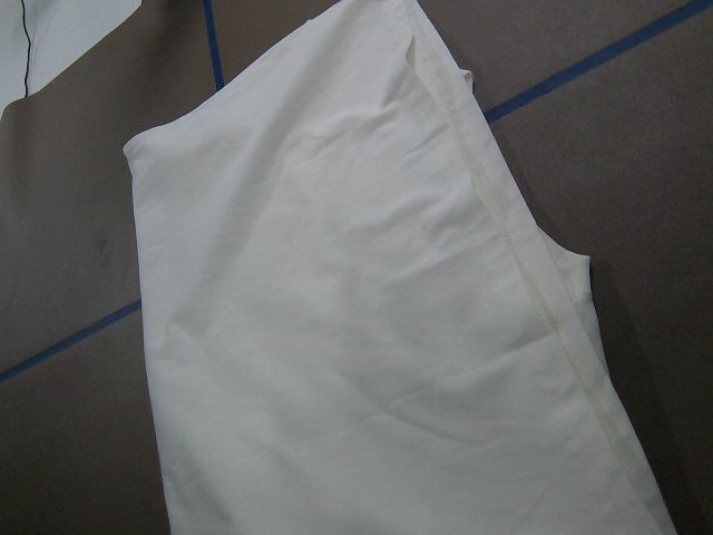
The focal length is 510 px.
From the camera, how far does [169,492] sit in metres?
0.369

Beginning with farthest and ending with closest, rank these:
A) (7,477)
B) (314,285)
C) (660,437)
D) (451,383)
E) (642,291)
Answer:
(7,477) → (314,285) → (451,383) → (642,291) → (660,437)

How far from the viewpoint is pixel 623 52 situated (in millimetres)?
328

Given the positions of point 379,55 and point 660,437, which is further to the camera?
point 379,55

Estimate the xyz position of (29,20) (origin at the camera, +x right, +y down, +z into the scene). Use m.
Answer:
(-0.696, -0.520, 1.085)

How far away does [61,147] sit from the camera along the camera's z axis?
2.095 ft

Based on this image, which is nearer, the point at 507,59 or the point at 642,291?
the point at 642,291

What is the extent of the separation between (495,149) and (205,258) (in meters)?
0.252

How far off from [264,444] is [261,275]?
0.128 m

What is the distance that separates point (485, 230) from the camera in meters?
0.331

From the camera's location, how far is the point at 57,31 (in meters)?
1.000

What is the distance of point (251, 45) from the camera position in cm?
51.9

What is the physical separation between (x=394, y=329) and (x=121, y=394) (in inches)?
10.42

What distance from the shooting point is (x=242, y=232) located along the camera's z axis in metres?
0.433

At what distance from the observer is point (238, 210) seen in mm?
445

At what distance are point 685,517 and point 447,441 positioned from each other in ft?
0.394

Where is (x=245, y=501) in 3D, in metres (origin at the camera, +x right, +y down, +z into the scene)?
(-0.072, 0.152, 0.332)

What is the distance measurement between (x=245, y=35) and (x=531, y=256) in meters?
0.386

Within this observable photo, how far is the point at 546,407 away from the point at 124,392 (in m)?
0.351

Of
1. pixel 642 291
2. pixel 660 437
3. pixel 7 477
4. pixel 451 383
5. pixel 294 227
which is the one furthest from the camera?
pixel 7 477

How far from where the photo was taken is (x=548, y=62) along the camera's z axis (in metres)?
0.352

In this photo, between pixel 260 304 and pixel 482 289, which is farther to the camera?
pixel 260 304

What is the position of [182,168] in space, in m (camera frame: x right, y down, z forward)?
(-0.173, -0.095, 0.506)
